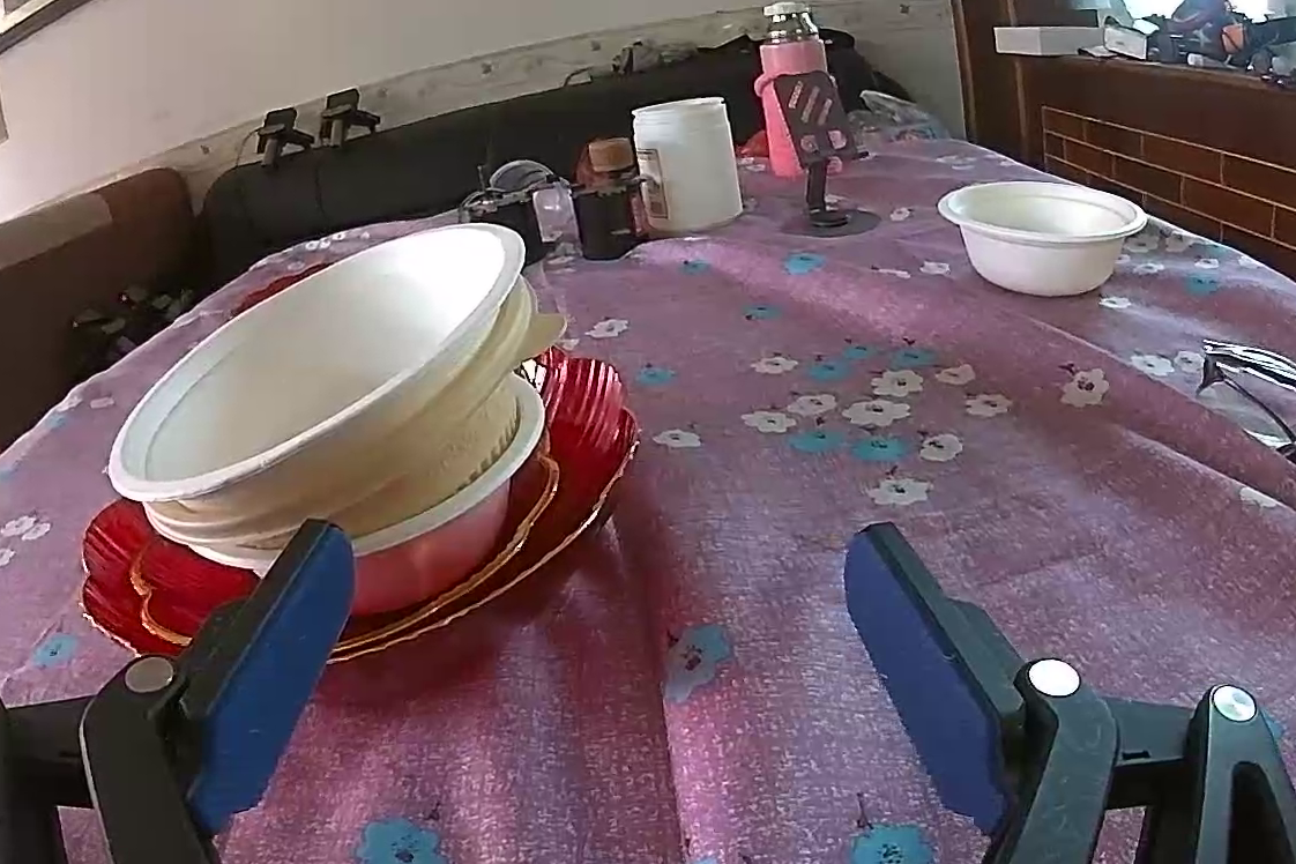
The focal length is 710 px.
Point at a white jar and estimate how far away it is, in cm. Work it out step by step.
Position in the image: (682, 142)
Opposite edges: (641, 174), (734, 159)
Span in the image = sqrt((734 - 641)**2 + (174 - 159)**2) = 94 px
Real span ~ 8.1 cm
Depth = focal length * real span / span in the image = 710 * 8.1 / 94 = 61.2 cm
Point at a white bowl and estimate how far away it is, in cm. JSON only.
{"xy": [1035, 237], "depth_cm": 31.9}
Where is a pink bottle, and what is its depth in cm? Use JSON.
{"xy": [791, 44], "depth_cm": 66.3}
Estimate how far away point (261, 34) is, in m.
1.732
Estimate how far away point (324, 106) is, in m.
1.770
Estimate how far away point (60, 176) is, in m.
1.845
